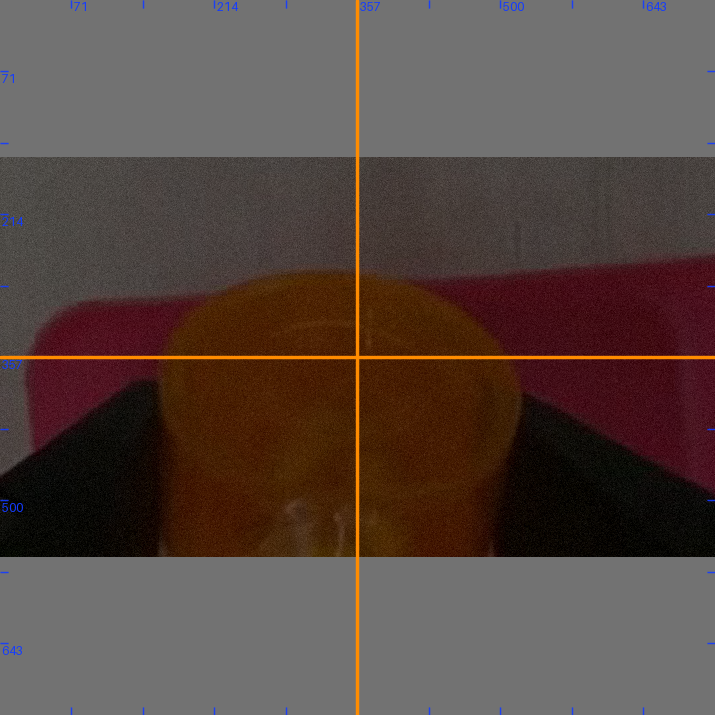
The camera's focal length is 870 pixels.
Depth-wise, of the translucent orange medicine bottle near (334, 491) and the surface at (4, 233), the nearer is the translucent orange medicine bottle near (334, 491).
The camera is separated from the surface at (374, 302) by 10.6 cm.
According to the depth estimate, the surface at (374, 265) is 27.4 cm from the camera.
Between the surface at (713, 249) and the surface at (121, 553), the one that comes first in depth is the surface at (121, 553).
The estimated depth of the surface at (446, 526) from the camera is 9.5 cm.
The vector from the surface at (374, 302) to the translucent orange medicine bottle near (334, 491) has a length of 2.6 cm.
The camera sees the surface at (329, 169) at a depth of 27.1 cm.
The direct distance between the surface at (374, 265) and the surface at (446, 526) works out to 18.5 cm.
